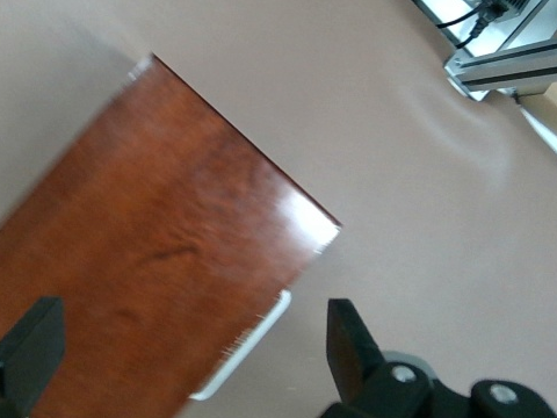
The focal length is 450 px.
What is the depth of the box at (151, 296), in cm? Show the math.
Physical size ≈ 25.3 cm
Edges: (32, 192), (224, 361)
Size in pixels = √((224 − 32)² + (361 − 192)²) = 256 px
Depth = focal length × physical size / size in pixels = 450 × 25.3 / 256 = 44.5 cm
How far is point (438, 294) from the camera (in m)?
0.708
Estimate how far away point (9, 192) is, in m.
0.621
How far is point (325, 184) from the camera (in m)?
0.677
